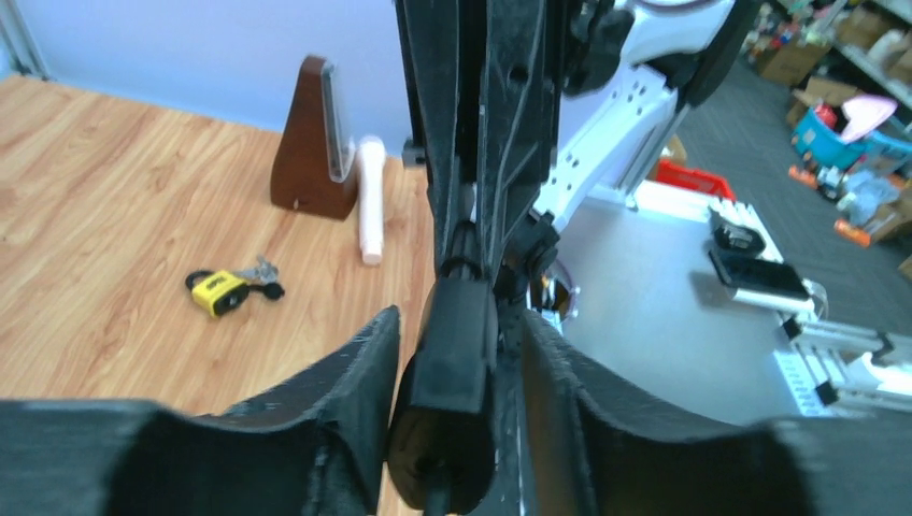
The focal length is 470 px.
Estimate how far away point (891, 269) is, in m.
2.515
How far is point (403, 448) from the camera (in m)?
0.107
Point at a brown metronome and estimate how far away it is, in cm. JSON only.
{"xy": [314, 182], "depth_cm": 60.6}
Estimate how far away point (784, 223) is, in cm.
257.4
